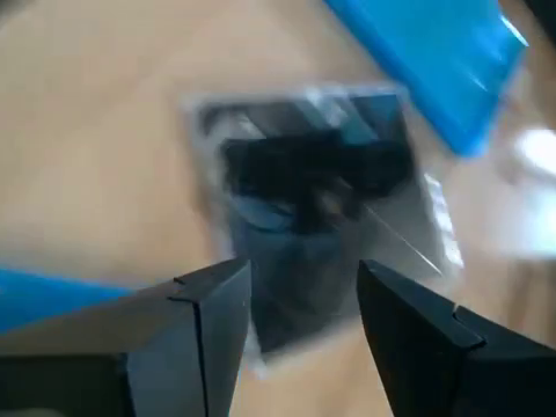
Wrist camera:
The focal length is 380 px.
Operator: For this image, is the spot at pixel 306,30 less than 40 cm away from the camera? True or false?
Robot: True.
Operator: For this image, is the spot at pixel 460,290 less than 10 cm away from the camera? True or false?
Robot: False.
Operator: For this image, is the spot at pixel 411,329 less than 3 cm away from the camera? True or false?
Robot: False.
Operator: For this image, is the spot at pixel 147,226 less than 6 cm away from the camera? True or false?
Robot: False.
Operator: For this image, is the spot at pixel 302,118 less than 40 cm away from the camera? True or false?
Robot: True.
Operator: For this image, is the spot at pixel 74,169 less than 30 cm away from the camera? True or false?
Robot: True.
